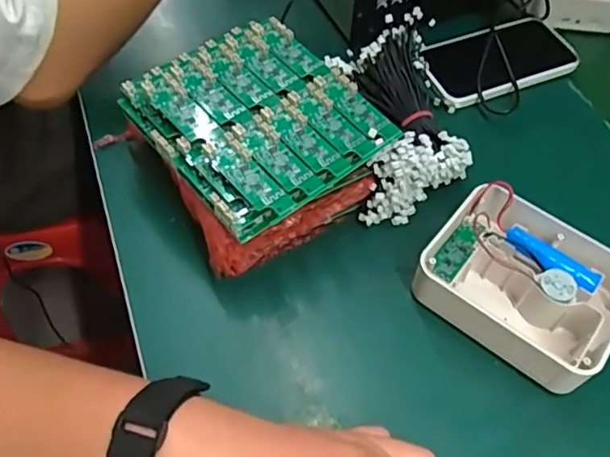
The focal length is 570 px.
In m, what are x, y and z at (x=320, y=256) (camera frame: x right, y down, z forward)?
(0.012, 0.021, 0.432)

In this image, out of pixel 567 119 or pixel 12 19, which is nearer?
pixel 12 19

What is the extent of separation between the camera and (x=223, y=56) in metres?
0.41

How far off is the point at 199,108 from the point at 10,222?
0.45 meters

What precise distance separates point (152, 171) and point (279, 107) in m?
0.14

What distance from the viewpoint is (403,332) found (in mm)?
395

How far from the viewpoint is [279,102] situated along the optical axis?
391 millimetres

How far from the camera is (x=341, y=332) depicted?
0.40m

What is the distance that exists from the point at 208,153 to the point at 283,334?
0.440 ft

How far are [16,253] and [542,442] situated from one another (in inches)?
26.98

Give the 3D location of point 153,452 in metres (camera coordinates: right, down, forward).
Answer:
(-0.072, 0.106, 0.267)

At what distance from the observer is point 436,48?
0.54m

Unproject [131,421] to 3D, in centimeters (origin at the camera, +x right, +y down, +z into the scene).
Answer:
(-8.5, 9.4, 27.6)

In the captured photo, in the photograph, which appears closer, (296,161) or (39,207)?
(296,161)

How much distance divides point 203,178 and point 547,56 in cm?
35.5

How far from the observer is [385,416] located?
363mm

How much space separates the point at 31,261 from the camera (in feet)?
2.58

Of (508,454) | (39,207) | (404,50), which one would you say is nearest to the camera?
(508,454)

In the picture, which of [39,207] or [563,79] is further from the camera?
[39,207]

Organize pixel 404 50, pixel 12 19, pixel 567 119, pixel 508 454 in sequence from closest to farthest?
pixel 508 454 → pixel 12 19 → pixel 404 50 → pixel 567 119

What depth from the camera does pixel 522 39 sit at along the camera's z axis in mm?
537

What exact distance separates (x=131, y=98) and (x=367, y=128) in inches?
6.66

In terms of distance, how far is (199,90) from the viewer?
395mm
